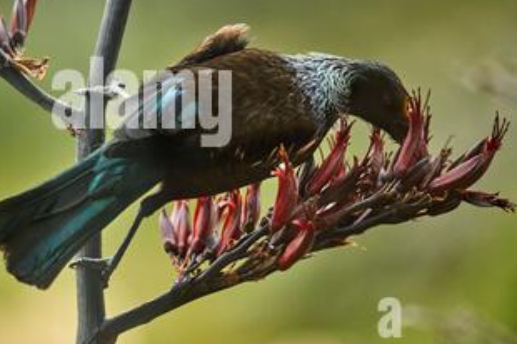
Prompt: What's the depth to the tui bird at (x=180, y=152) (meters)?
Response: 0.881 m

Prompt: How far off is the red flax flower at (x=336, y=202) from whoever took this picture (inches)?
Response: 33.9 in

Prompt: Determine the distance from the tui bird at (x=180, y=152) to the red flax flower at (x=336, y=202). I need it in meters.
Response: 0.093 m

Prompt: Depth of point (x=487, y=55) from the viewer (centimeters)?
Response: 102.0 cm

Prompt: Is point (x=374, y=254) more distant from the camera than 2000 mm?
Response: no

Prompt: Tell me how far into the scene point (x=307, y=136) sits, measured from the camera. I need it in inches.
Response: 35.3 in

